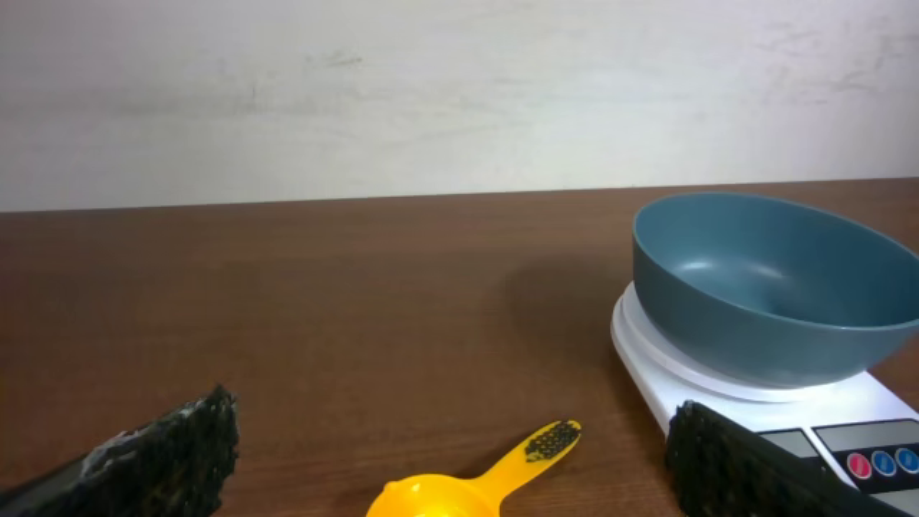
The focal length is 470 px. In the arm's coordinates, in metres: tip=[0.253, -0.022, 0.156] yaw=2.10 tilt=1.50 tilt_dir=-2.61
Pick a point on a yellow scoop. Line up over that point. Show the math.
Yellow scoop: pixel (428, 494)
Where the gripper would land: below the picture
Gap right in the picture ~ -0.016 m
Gap up in the picture ~ 0.073 m
Picture right, in the arm's axes = (cos(yaw), sin(yaw)) = (cos(2.10), sin(2.10)) = (-0.505, 0.863)
Picture up, in the arm's axes = (-sin(yaw), cos(yaw)) = (-0.863, -0.505)
Move = gap right * picture right + gap up * picture up = -0.016 * (-0.505, 0.863) + 0.073 * (-0.863, -0.505) = (-0.055, -0.051) m
Goal = tip + move = (0.253, -0.022) + (-0.055, -0.051) = (0.198, -0.073) m
Length of the move = sqrt((-0.055)**2 + (-0.051)**2) = 0.075 m
Lined up before moving (within 0.02 m)? 0.075 >= 0.02, so no
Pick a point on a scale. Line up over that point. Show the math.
Scale: pixel (843, 424)
Where the gripper would land: below the picture
Gap right in the picture ~ 0.226 m
Gap up in the picture ~ 0.124 m
Picture right, in the arm's axes = (cos(yaw), sin(yaw)) = (cos(2.10), sin(2.10)) = (-0.505, 0.863)
Picture up, in the arm's axes = (-sin(yaw), cos(yaw)) = (-0.863, -0.505)
Move = gap right * picture right + gap up * picture up = 0.226 * (-0.505, 0.863) + 0.124 * (-0.863, -0.505) = (-0.221, 0.132) m
Goal = tip + move = (0.253, -0.022) + (-0.221, 0.132) = (0.032, 0.110) m
Length of the move = sqrt((-0.221)**2 + 0.132**2) = 0.257 m
Lined up before moving (within 0.02 m)? 0.257 >= 0.02, so no
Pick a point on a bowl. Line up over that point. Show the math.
Bowl: pixel (777, 287)
Where the gripper would land: below the picture
Gap right in the picture ~ 0.241 m
Gap up in the picture ~ 0.230 m
Picture right, in the arm's axes = (cos(yaw), sin(yaw)) = (cos(2.10), sin(2.10)) = (-0.505, 0.863)
Picture up, in the arm's axes = (-sin(yaw), cos(yaw)) = (-0.863, -0.505)
Move = gap right * picture right + gap up * picture up = 0.241 * (-0.505, 0.863) + 0.230 * (-0.863, -0.505) = (-0.320, 0.092) m
Goal = tip + move = (0.253, -0.022) + (-0.320, 0.092) = (-0.067, 0.070) m
Length of the move = sqrt((-0.320)**2 + 0.092**2) = 0.333 m
Lined up before moving (within 0.02 m)? 0.333 >= 0.02, so no
